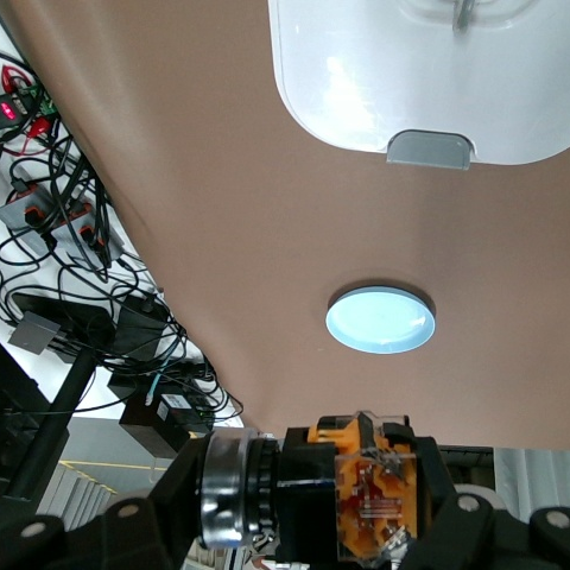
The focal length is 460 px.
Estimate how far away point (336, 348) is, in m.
0.878
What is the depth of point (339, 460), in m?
0.136
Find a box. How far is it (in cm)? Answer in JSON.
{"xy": [470, 70], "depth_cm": 29.8}
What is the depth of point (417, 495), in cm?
13.6
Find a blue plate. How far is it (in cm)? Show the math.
Location: (380, 318)
Opposite edges: (325, 319), (434, 319)
Size in pixels = 434 − 325 = 109 px
Physical size ≈ 18.0 cm
Depth = focal length × physical size ÷ size in pixels = 460 × 18.0 ÷ 109 = 76.0 cm
